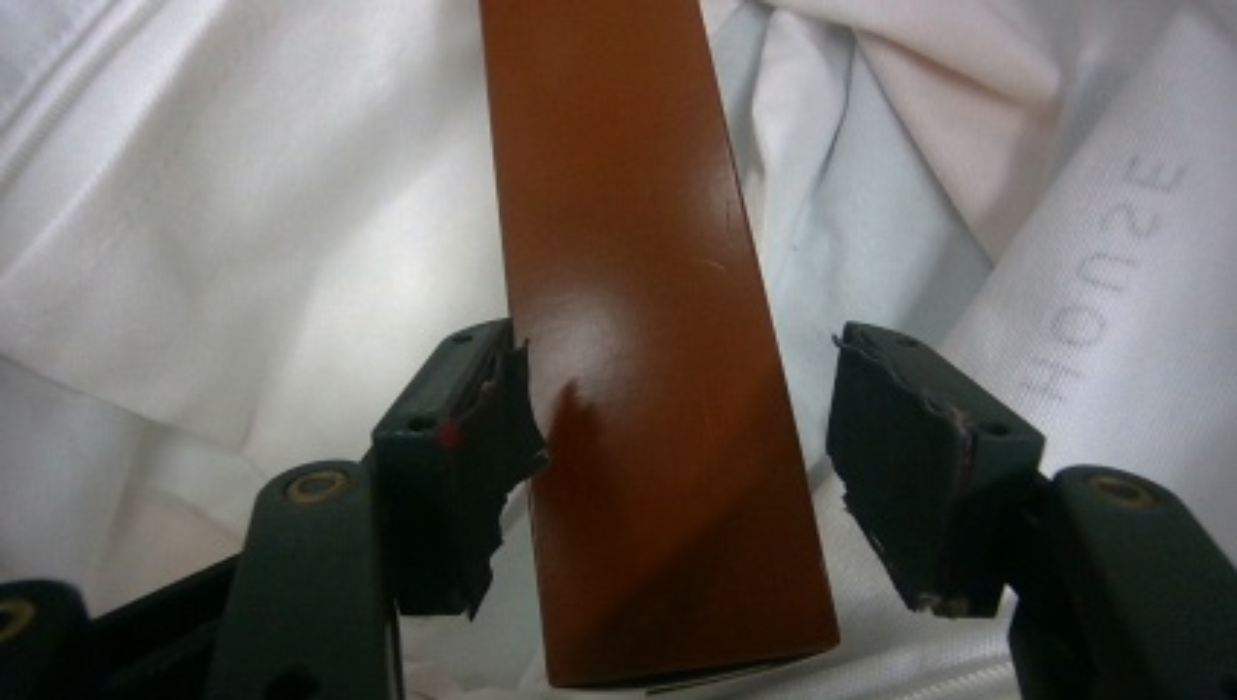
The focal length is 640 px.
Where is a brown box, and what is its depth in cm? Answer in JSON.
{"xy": [643, 325], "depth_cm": 12.2}
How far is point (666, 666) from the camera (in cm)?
10.6
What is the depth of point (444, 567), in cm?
7.4
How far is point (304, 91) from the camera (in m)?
0.17
